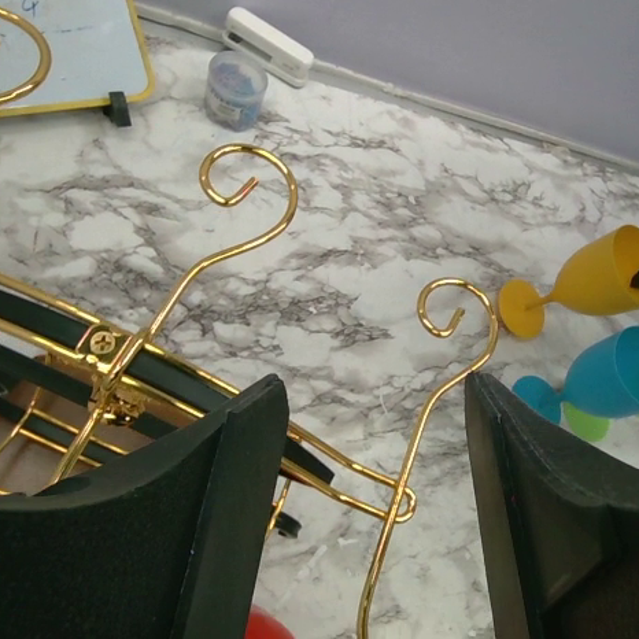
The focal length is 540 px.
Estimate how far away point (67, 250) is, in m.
0.461
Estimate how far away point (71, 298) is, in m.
0.449
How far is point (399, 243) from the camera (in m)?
0.627
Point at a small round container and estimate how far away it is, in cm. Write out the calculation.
Pixel: (236, 80)
Endpoints: (223, 125), (244, 57)
Size in the image = √((244 − 223)² + (125 − 57)²) = 71 px
Real size ≈ 7.5 cm
Distance = focal length × real size ÷ size in the image = 540 × 7.5 ÷ 71 = 57.0 cm
